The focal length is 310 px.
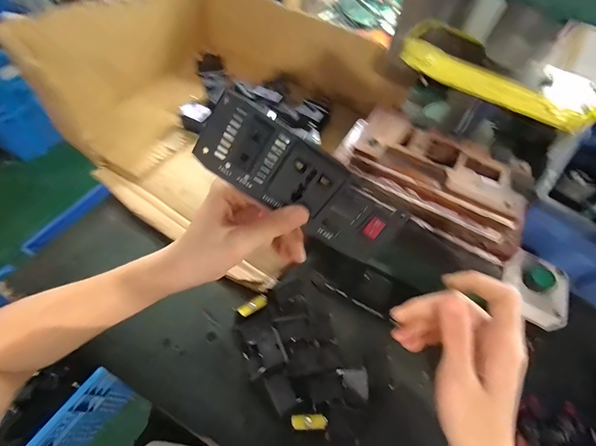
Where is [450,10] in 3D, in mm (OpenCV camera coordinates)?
(170, -236, 349)

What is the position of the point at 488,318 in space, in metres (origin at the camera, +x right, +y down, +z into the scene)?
(0.129, 0.065, 0.214)

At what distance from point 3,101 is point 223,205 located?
4.353 feet

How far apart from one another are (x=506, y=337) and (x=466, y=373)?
35mm

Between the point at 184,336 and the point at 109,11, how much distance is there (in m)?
0.49

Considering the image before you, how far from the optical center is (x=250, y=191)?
0.22 meters

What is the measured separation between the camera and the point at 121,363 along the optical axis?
0.30m

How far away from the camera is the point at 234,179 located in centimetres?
21.8

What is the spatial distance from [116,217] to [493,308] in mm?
409

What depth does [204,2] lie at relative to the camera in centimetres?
61.5

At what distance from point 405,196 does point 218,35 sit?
621mm

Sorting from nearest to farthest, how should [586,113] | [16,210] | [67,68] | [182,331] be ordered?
[586,113] < [182,331] < [67,68] < [16,210]

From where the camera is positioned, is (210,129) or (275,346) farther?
(275,346)

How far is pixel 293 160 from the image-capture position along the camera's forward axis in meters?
0.20

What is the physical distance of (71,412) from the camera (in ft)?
2.17

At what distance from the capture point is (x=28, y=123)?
3.920ft

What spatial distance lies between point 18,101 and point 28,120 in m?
0.10

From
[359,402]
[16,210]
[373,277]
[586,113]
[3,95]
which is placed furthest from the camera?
[16,210]

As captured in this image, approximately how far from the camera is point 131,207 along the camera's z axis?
40.6cm

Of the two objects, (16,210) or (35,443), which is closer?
(35,443)

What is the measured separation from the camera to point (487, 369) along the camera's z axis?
199mm

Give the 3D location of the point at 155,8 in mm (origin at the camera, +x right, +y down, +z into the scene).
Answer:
(-249, -375, 549)

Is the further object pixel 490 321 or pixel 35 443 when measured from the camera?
pixel 35 443
